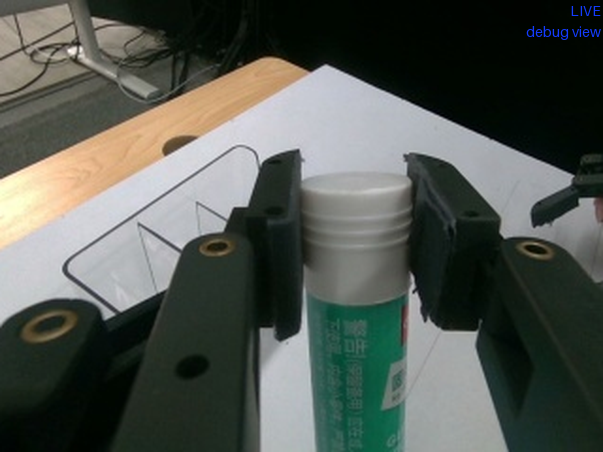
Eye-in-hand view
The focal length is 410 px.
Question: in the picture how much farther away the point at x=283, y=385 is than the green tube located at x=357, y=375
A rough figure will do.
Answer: 6 inches

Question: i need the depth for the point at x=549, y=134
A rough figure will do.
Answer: 40 inches

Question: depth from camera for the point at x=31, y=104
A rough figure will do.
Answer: 60 inches

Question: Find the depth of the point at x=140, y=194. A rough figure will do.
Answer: 15 inches

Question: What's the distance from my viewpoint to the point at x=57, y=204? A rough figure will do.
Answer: 15 inches

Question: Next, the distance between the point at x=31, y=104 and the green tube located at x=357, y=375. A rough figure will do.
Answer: 71 inches

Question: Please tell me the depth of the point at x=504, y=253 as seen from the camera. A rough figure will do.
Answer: 3 inches

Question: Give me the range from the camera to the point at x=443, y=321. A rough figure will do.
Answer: 3 inches

